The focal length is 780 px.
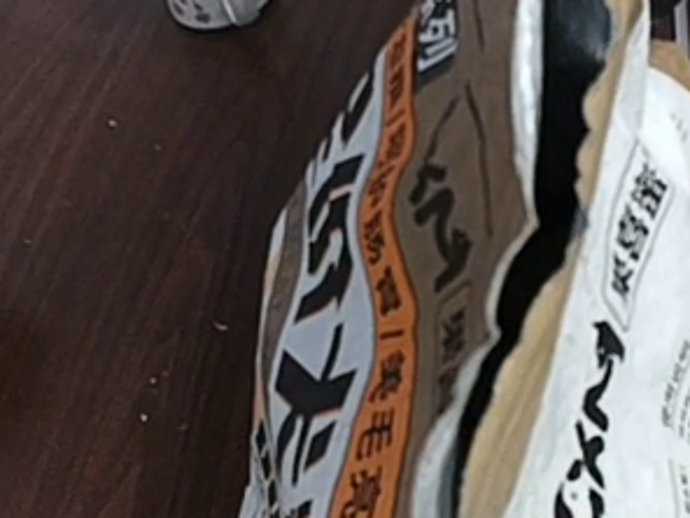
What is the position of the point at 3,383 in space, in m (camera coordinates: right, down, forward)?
(-0.207, 0.075, 0.443)

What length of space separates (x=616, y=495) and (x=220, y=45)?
1.661 ft

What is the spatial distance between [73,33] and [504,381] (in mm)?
607

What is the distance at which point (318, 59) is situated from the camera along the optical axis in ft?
1.789

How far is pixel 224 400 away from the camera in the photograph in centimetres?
41.5

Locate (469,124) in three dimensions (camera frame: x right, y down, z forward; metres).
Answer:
(0.021, -0.023, 0.131)

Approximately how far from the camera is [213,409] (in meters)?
0.413

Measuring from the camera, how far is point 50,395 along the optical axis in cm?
43.3

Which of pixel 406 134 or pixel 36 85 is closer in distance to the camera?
pixel 406 134

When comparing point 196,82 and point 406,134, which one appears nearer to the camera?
point 406,134

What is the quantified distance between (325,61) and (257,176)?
0.349 feet

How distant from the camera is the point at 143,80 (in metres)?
0.565

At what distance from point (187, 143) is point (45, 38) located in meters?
0.209

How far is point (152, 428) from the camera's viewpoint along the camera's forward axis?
0.413 metres

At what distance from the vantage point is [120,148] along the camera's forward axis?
20.91 inches

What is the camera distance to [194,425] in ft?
1.345

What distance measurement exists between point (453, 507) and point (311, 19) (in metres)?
0.523

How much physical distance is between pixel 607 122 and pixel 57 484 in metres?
0.378

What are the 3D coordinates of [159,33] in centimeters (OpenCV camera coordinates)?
(-14.9, -17.4, 59.2)

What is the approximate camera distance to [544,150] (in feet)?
0.377
